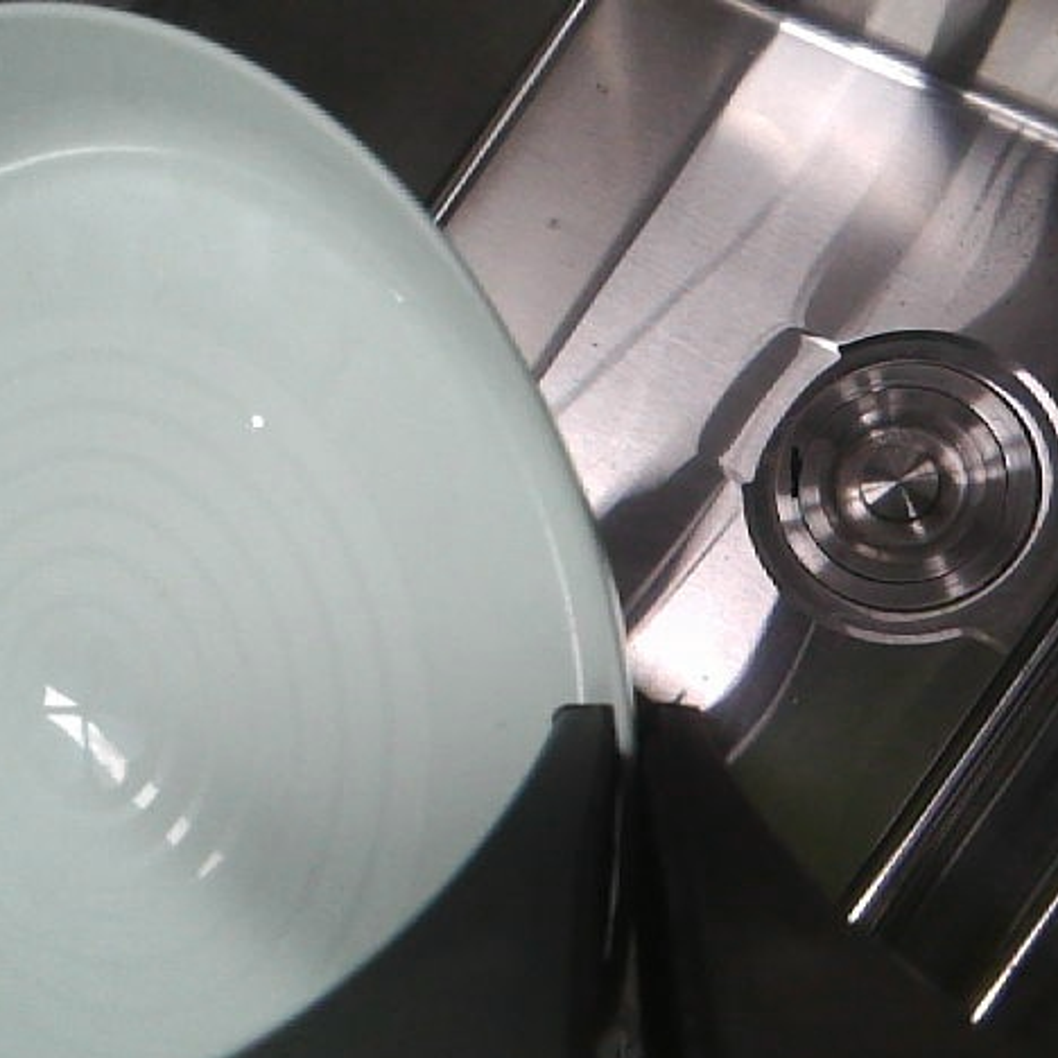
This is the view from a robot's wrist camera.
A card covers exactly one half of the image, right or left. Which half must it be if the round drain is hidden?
right

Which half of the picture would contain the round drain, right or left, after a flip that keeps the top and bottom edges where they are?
left

